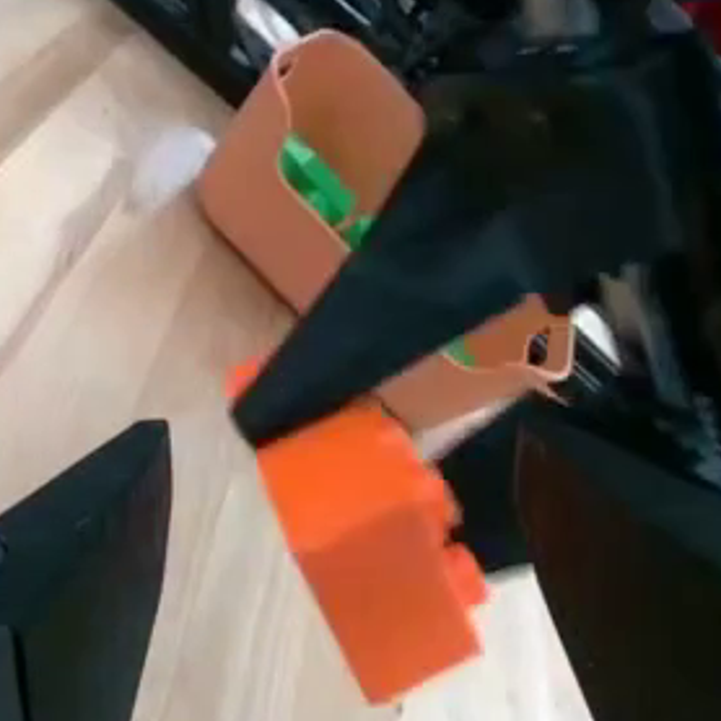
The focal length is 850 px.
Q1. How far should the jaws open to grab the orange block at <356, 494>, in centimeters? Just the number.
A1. 2.3

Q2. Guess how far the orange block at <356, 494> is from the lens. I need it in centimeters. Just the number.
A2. 12.1

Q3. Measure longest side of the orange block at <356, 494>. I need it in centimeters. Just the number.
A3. 4.1

